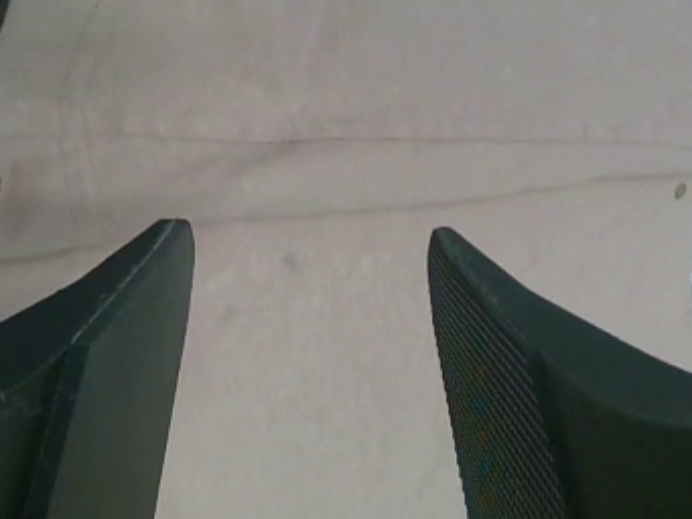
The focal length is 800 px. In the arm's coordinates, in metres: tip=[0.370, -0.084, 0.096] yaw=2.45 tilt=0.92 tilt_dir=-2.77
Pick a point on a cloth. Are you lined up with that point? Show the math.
Cloth: pixel (382, 31)
Going straight down, the gripper lands at: (160, 187)
Offset right in the picture: about 0.071 m
Offset up in the picture: about 0.042 m
Picture right, in the arm's axes = (cos(yaw), sin(yaw)) = (cos(2.45), sin(2.45)) = (-0.770, 0.638)
Picture up, in the arm's axes = (-sin(yaw), cos(yaw)) = (-0.638, -0.770)
Move = offset right * picture right + offset up * picture up = 0.071 * (-0.770, 0.638) + 0.042 * (-0.638, -0.770) = (-0.081, 0.013) m
Target = tip + move = (0.370, -0.084) + (-0.081, 0.013) = (0.289, -0.071) m
Distance to move = sqrt((-0.081)^2 + 0.013^2) = 0.082 m
Lined up (within 0.02 m)? 0.082 >= 0.02, so no
